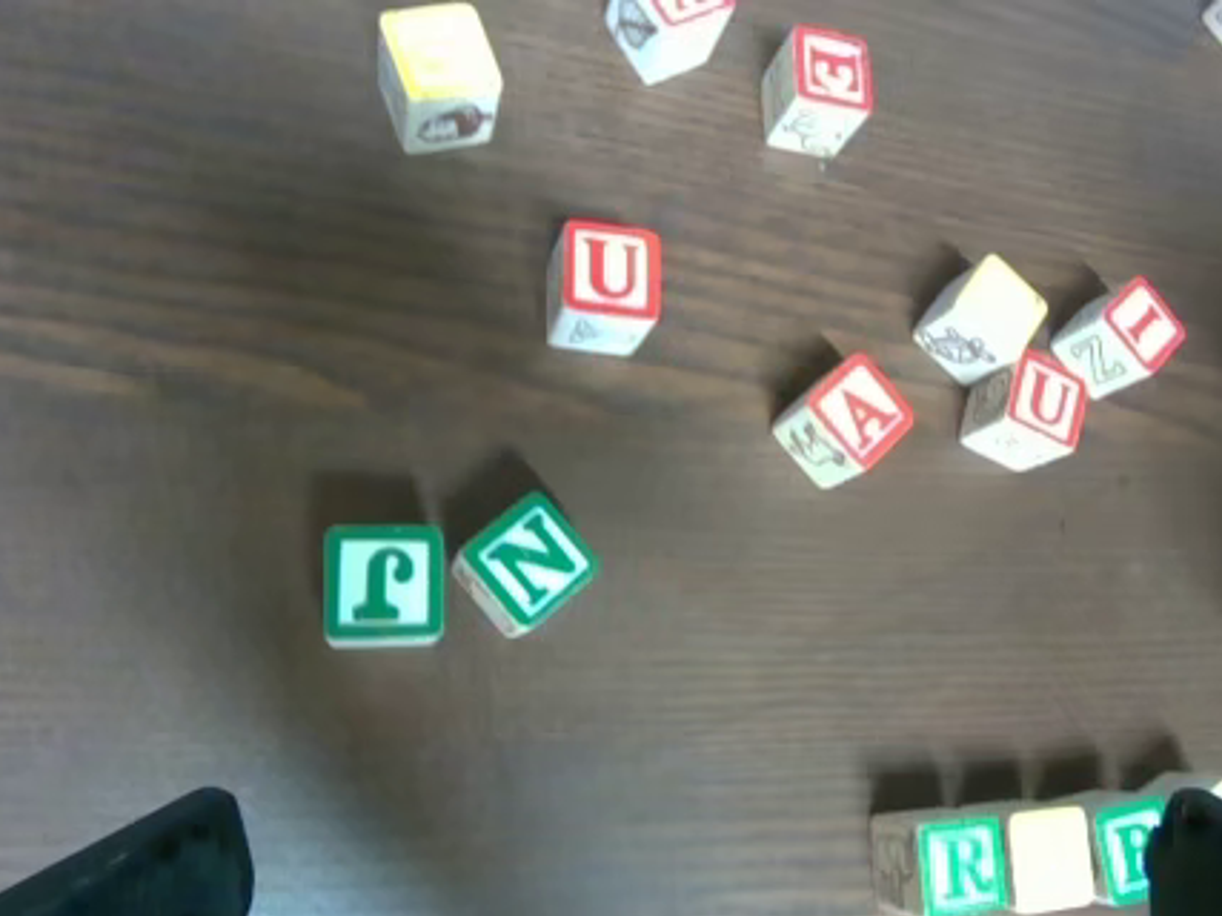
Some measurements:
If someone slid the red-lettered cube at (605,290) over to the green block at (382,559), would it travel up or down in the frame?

down

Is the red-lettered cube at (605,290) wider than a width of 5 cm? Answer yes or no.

No

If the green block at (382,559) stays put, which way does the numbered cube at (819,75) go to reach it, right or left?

left

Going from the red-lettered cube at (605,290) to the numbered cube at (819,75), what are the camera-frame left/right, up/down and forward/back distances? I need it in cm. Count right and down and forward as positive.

[7, -9, 4]

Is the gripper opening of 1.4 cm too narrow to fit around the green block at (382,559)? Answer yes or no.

Yes

